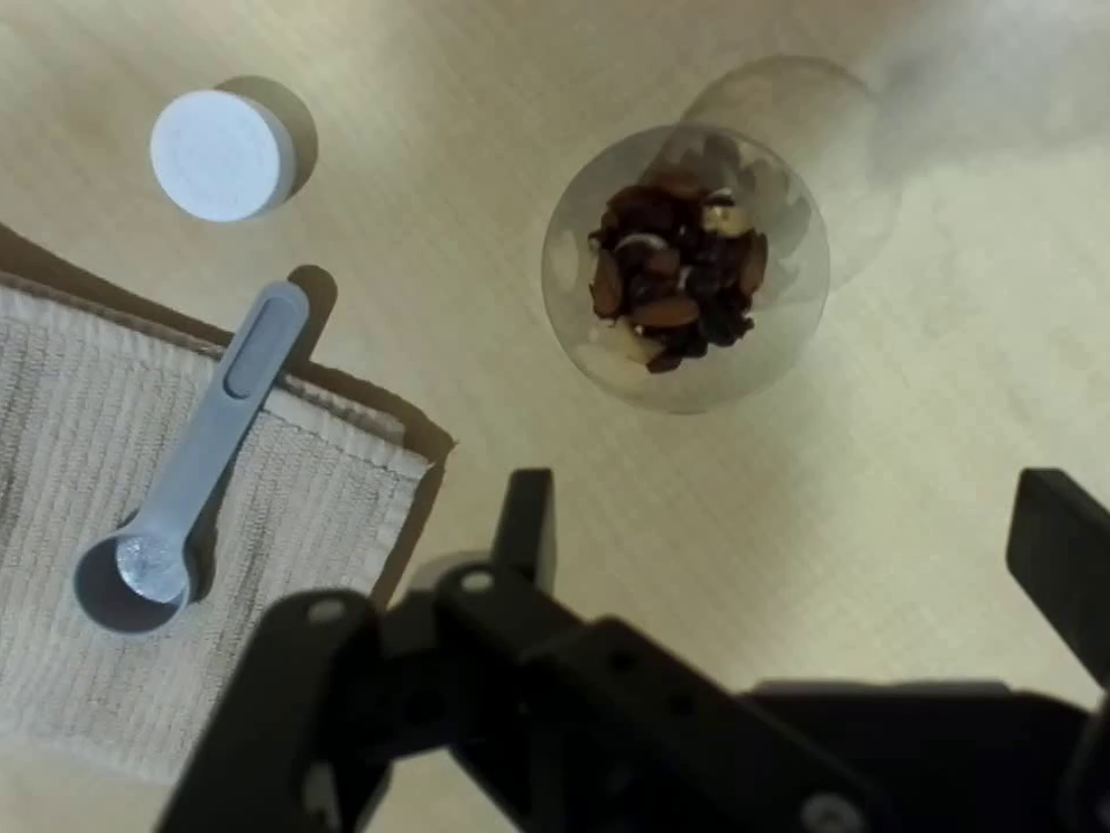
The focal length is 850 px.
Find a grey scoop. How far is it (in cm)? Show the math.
Position in the image: (215, 434)
Edge pixels: (105, 628), (291, 354)
Apparent size = √((291 − 105)² + (628 − 354)²) = 331 px
Physical size ≈ 13.0 cm
Distance = focal length × physical size / apparent size = 850 × 13.0 / 331 = 33.4 cm
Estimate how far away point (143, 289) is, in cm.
32.2
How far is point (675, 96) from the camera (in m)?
0.314
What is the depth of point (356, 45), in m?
0.303
